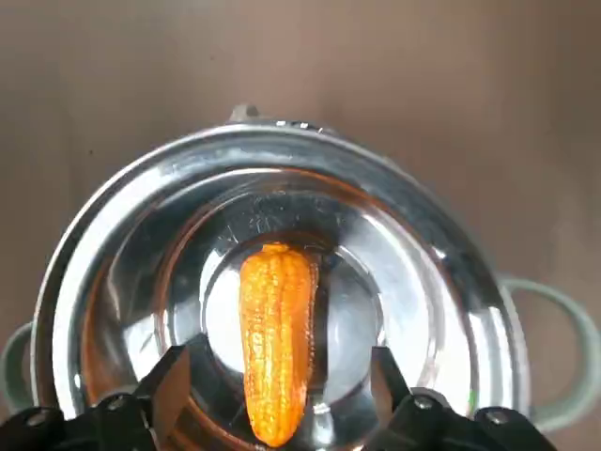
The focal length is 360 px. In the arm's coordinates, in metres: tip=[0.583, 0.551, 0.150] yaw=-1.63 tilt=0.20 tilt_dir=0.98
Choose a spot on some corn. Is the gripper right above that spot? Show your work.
Corn: pixel (277, 320)
Where the gripper would land: (305, 318)
Error right in the image ≈ -0.015 m
Error up in the image ≈ 0.000 m
Image right, in the arm's axes = (cos(yaw), sin(yaw)) = (cos(-1.63), sin(-1.63)) = (-0.059, -0.998)
Image up, in the arm's axes = (-sin(yaw), cos(yaw)) = (0.998, -0.059)
Move = error right × image right + error up × image up = -0.015 × (-0.059, -0.998) + 0.000 × (0.998, -0.059) = (0.001, 0.015) m
Target = tip + move = (0.583, 0.551) + (0.001, 0.015) = (0.584, 0.566) m
Length of the move = √(0.001² + 0.015²) = 0.015 m
Lined up (within 0.02 m)? 0.015 < 0.02, so yes
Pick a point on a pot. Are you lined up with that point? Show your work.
Pot: pixel (123, 244)
Where the gripper would land: (305, 318)
Error right in the image ≈ -0.098 m
Error up in the image ≈ 0.044 m
Image right, in the arm's axes = (cos(yaw), sin(yaw)) = (cos(-1.63), sin(-1.63)) = (-0.059, -0.998)
Image up, in the arm's axes = (-sin(yaw), cos(yaw)) = (0.998, -0.059)
Move = error right × image right + error up × image up = -0.098 × (-0.059, -0.998) + 0.044 × (0.998, -0.059) = (0.050, 0.095) m
Target = tip + move = (0.583, 0.551) + (0.050, 0.095) = (0.633, 0.646) m
Length of the move = √(0.050² + 0.095²) = 0.107 m
Lined up (within 0.02 m)? 0.107 ≥ 0.02, so no
